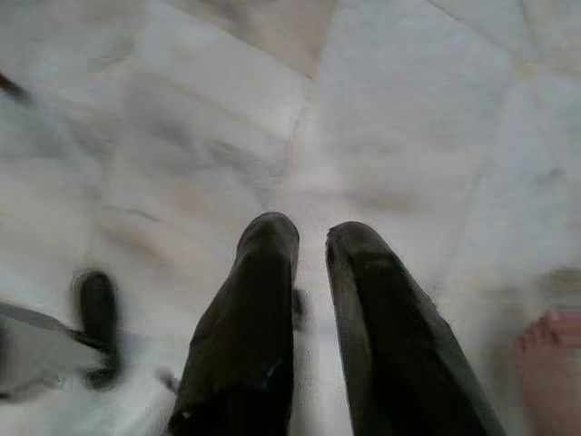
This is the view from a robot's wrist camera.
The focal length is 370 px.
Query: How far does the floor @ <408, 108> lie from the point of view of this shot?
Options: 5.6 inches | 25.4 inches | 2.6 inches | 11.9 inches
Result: 25.4 inches
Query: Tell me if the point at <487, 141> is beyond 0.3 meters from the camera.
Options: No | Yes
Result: Yes
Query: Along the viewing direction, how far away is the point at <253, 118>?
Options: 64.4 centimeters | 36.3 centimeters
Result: 64.4 centimeters
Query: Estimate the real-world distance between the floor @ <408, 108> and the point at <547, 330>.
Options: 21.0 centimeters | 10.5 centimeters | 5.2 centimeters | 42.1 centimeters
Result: 42.1 centimeters
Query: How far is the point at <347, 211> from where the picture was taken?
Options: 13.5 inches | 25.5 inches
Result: 25.5 inches
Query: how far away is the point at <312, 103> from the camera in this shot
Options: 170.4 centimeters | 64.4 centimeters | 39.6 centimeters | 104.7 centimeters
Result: 64.4 centimeters
